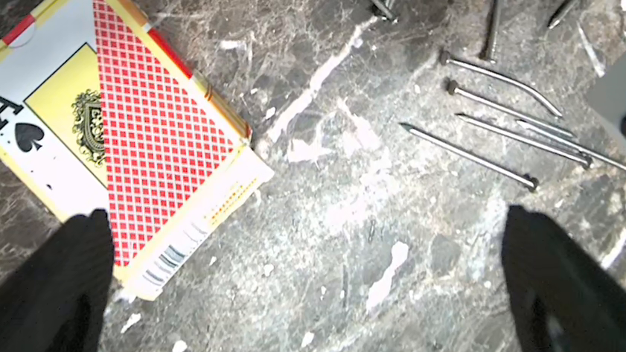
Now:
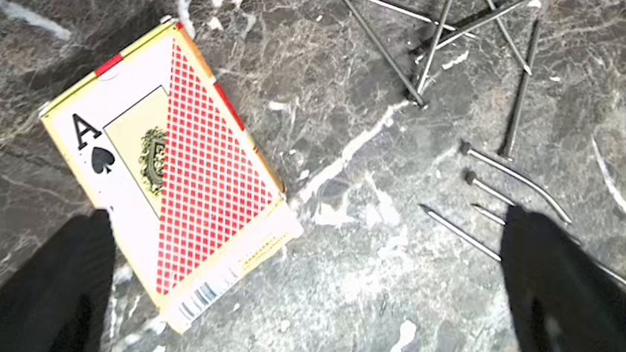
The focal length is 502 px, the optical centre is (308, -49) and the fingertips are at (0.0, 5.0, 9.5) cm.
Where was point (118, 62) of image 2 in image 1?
[30, 24]
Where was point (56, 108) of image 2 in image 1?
out of view
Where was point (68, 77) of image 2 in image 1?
out of view
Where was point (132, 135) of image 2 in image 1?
[60, 103]
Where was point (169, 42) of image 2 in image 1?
out of view
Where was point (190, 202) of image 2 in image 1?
[141, 165]
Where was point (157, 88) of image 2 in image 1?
[81, 46]
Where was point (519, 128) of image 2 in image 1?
[500, 27]
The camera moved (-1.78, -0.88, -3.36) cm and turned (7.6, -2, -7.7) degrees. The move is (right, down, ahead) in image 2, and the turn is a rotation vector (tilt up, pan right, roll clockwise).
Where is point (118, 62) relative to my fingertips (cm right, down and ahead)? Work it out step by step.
Same point in image 1: (30, 24)
Lens distortion: small
Corrected for the turn = (30, 24) rotated by (-7.6, 2, 7.7) degrees = (35, 54)
Parallax in x = 35 - 118 = -83 px
Pixels from centre = 35 - 308 = -273 px
Depth = (focal length * move right - pixels from centre * move ahead) / parallax = (502 * (-1.78) - (-273) * (-3.36)) / (-83) = (-893.56 - 917.28) / (-83) = -1810.84 / (-83) = 21.8 cm
Right of the camera ≈ -8.3 cm
Down from the camera ≈ 4.5 cm
From the fingertips = (right, down, depth) - fingertips = (-8.3, 4.5, 21.8) - (0.0, 5.0, 9.5) = (-8.3, -0.5, 12.3) cm
Is that point where the fingertips would close? no
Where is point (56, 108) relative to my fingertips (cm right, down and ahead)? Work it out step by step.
Same point in image 1: out of view, so can't triangulate
Depth by eye ≈ 21.0 cm
Right of the camera ≈ -10.5 cm
Down from the camera ≈ 6.2 cm
From the fingertips = (right, down, depth) - fingertips = (-10.5, 6.2, 21.0) - (0.0, 5.0, 9.5) = (-10.5, 1.2, 11.5) cm
Is that point where the fingertips would close? no
